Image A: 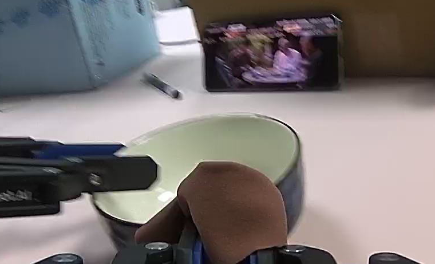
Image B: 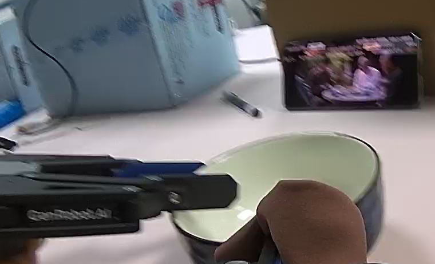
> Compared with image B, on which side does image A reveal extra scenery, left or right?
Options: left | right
right
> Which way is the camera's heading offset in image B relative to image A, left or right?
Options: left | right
left
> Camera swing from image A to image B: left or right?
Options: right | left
left
